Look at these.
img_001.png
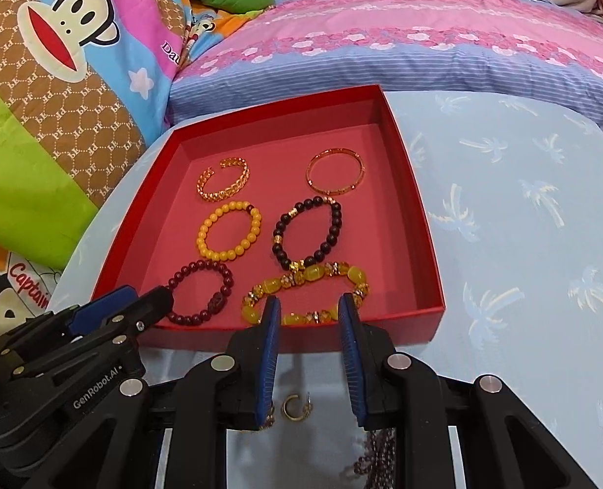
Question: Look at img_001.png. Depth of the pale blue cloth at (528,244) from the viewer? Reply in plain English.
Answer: The camera is 18.0 centimeters from the pale blue cloth at (528,244).

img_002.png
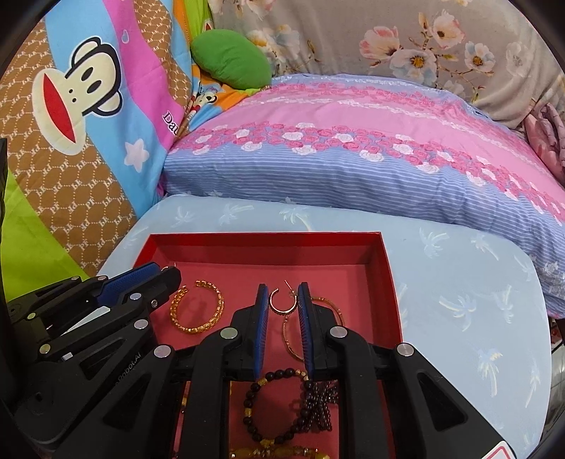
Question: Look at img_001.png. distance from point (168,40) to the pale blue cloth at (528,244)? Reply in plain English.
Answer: I get 68.1 centimeters.

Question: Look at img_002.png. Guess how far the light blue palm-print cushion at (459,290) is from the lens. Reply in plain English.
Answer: 17.4 centimeters from the camera.

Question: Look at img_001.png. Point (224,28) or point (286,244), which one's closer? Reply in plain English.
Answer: Point (286,244) is closer to the camera.

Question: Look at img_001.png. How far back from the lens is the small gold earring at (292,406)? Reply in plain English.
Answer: Approximately 16.7 centimeters.

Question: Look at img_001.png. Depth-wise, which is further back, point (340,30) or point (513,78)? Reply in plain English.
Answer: Looks like point (340,30).

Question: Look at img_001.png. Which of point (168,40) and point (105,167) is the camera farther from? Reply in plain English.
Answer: Probably point (168,40).

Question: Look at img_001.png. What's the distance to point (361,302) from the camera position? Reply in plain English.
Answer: Depth: 19.1 centimeters.

